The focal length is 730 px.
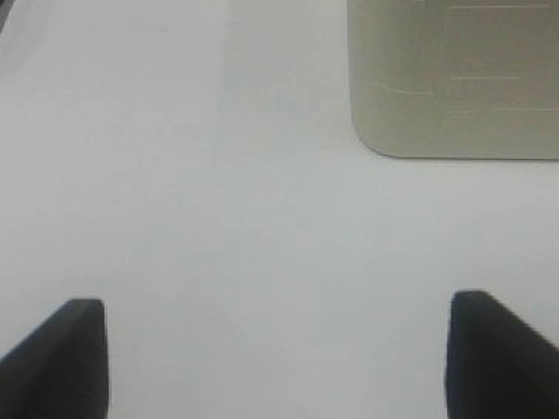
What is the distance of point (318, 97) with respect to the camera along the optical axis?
19.76 inches

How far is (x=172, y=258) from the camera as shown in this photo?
42.9 centimetres

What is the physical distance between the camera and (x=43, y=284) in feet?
1.379

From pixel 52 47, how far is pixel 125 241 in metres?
0.186

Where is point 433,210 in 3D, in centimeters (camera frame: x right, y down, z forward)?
(9.3, 0.1, 44.5)

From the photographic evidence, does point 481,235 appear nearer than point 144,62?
Yes

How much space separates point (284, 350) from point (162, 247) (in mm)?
96

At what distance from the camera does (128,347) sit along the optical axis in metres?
0.398

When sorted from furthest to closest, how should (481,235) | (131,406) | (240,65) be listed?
(240,65) → (481,235) → (131,406)

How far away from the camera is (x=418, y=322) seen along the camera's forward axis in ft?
1.323

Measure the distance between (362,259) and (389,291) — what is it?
0.98 inches

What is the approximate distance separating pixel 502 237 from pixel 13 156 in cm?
30.9

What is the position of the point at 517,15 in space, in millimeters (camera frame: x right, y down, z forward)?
(117, -96, 359)

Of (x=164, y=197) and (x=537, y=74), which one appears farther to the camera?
(x=164, y=197)

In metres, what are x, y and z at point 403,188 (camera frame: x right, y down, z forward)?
(0.077, -0.013, 0.455)

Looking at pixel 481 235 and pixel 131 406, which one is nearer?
pixel 131 406

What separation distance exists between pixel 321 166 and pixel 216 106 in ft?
0.288

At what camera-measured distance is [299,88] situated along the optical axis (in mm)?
508

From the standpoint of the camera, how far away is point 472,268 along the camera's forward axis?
0.422 meters

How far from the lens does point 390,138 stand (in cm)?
45.4

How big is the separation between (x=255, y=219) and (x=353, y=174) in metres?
0.070

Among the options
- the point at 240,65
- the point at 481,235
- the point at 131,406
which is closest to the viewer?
the point at 131,406

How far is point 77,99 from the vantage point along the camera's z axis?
0.504 meters
